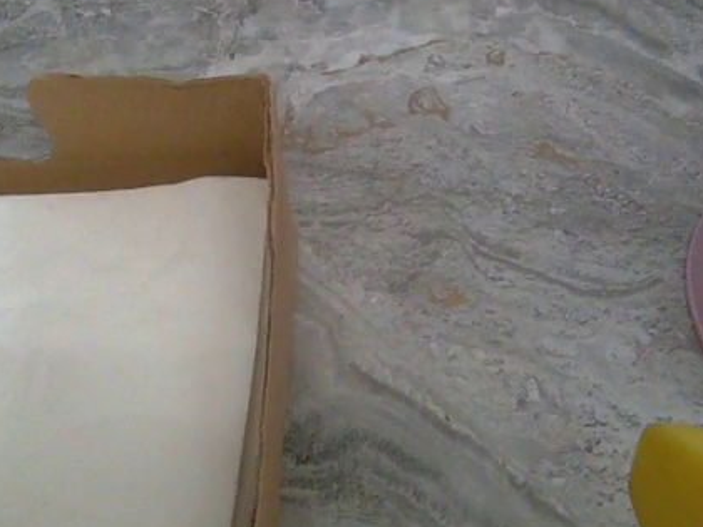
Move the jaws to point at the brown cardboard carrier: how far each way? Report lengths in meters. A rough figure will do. You'd go 0.04m left and 0.02m up.
